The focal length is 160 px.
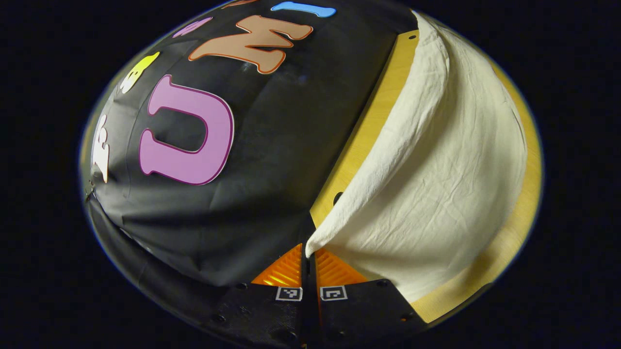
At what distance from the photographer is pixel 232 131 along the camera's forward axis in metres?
0.32

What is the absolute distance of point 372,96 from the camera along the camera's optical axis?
17.00 inches

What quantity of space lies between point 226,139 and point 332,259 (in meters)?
0.35

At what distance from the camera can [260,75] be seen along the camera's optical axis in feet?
0.95

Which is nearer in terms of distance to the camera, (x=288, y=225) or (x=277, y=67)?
(x=277, y=67)

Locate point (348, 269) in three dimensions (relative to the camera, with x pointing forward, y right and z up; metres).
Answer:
(0.084, 0.026, -0.070)

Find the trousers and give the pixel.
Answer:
(436,184)

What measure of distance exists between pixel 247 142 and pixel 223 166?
92 mm

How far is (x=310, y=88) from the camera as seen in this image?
0.35 metres

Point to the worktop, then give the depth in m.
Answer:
(368,131), 0.421 m

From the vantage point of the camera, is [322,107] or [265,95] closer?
[265,95]

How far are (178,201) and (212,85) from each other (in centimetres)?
36.4

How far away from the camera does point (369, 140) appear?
1.330ft

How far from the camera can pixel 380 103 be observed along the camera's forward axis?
0.41 meters

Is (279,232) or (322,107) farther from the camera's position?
(279,232)

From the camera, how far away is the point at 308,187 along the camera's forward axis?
1.589 ft

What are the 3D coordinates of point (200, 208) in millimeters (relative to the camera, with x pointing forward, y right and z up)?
(351, -307, -101)

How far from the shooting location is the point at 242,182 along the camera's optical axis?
38.4 cm

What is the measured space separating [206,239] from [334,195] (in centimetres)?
43.8
